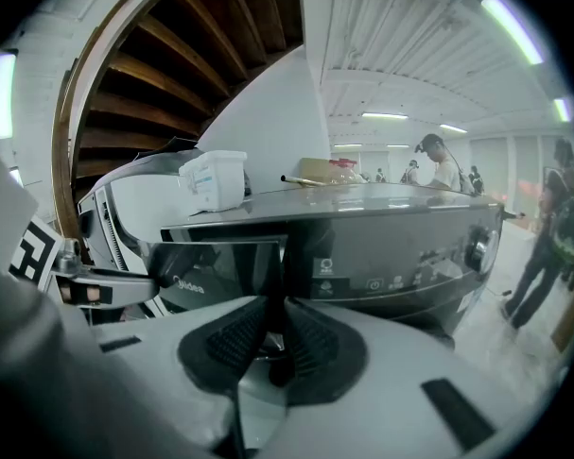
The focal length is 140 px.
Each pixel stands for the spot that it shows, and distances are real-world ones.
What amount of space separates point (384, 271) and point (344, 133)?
181.67 inches

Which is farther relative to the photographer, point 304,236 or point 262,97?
point 262,97

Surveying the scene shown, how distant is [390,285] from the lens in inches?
5.07

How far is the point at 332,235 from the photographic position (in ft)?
0.42

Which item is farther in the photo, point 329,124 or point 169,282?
point 329,124

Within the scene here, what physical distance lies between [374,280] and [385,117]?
4.04 meters

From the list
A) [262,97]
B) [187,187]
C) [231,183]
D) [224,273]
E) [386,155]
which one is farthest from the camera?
[386,155]

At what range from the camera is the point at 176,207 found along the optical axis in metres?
0.36

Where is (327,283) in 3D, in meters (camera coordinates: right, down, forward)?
(0.041, 0.055, 0.138)

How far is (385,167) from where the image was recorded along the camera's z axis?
4309 mm

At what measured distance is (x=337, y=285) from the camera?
0.14 m

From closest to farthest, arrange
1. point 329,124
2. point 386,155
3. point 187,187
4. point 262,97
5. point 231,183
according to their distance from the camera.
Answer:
1. point 231,183
2. point 187,187
3. point 262,97
4. point 329,124
5. point 386,155

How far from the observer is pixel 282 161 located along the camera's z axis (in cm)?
142.6

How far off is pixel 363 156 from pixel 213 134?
470.1 cm

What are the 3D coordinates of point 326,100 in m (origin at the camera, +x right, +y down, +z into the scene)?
(0.831, -2.554, 2.242)

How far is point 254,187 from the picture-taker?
1.50m

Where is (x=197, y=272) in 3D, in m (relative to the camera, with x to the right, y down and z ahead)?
(-0.088, 0.043, 0.123)

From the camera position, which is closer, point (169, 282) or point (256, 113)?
point (169, 282)

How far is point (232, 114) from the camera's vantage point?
1.21 meters

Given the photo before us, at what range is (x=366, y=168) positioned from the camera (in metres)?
4.39

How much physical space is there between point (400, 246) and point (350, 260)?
5.2 cm

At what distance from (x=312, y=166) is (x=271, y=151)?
1.543 ft

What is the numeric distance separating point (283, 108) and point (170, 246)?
1.70 metres
